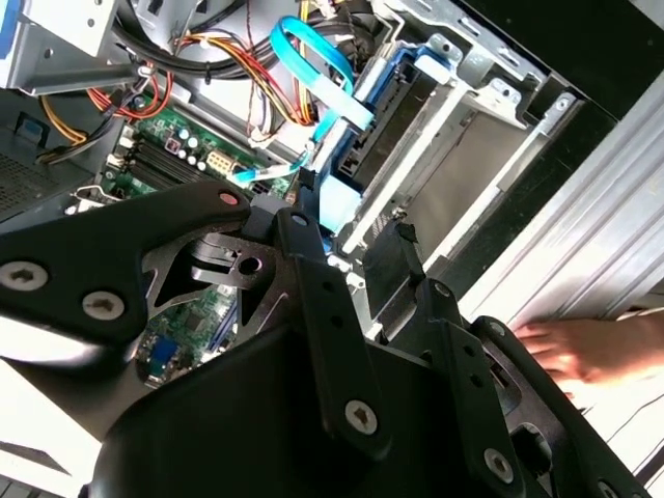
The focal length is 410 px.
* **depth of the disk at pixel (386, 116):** 20 cm
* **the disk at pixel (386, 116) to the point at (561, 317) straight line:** 34 cm
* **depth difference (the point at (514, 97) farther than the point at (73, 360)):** 13 cm
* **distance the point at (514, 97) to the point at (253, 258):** 15 cm
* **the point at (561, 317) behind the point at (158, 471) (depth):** 38 cm
